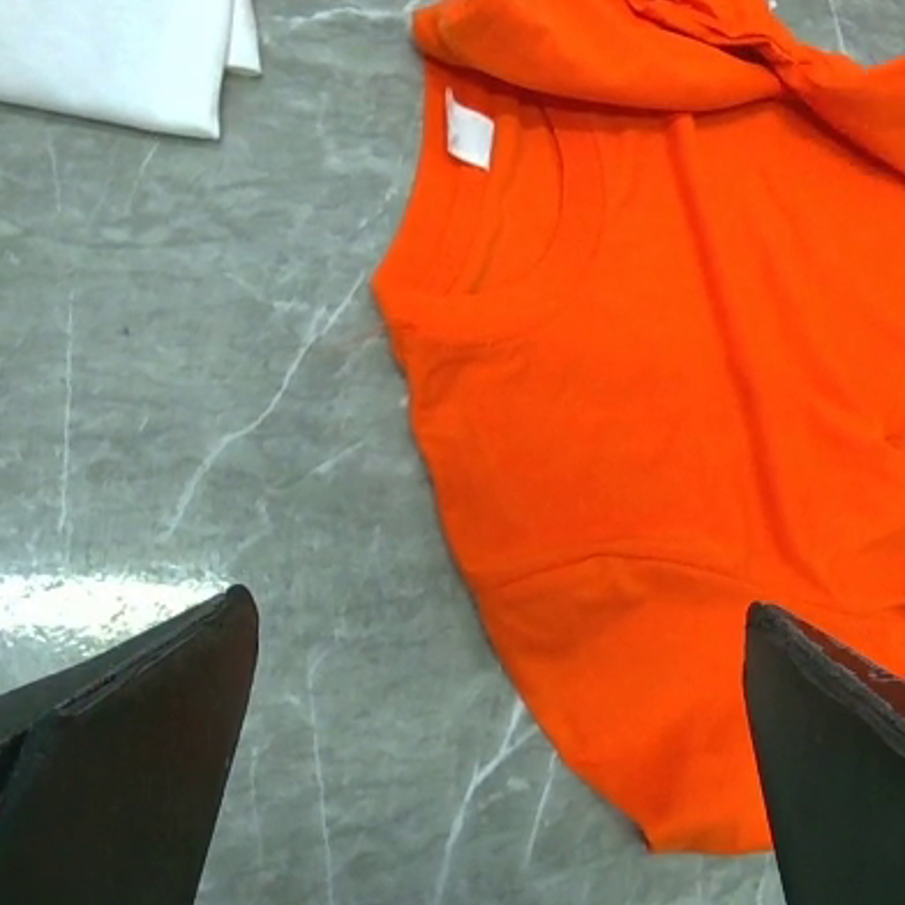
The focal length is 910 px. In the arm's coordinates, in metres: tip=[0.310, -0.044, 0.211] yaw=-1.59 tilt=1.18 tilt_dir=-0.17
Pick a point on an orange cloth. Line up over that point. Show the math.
Orange cloth: at (779, 322)
Going straight down, the gripper lands at: (329, 699)
Gap right in the image ≈ 0.199 m
Gap up in the image ≈ 0.185 m
Image right, in the arm's axes = (cos(yaw), sin(yaw)) = (cos(-1.59), sin(-1.59)) = (-0.019, -1.000)
Image up, in the arm's axes = (-sin(yaw), cos(yaw)) = (1.000, -0.019)
Move = gap right × image right + gap up × image up = 0.199 × (-0.019, -1.000) + 0.185 × (1.000, -0.019) = (0.181, -0.203) m
Goal = tip + move = (0.310, -0.044) + (0.181, -0.203) = (0.491, -0.247) m
Distance to move = √(0.181² + (-0.203)²) = 0.272 m
Lined up before the move (within 0.02 m)? 0.272 ≥ 0.02, so no
